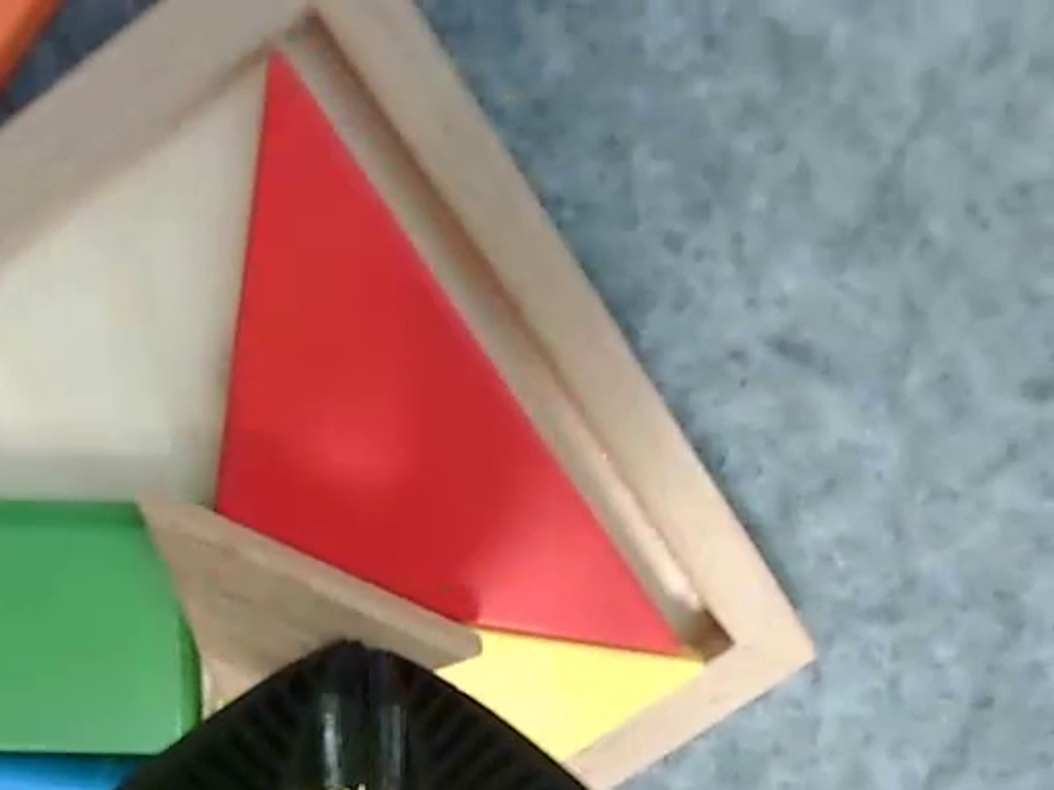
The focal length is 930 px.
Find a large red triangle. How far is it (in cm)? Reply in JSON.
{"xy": [378, 411], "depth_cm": 12.2}
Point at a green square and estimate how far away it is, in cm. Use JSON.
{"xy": [50, 621], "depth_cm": 12.6}
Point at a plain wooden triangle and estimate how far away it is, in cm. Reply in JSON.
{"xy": [275, 586], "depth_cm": 12.4}
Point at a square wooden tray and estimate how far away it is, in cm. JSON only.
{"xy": [609, 403], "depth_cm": 12.5}
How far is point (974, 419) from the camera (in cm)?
13.7
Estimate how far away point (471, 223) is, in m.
0.118
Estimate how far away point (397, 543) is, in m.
0.127
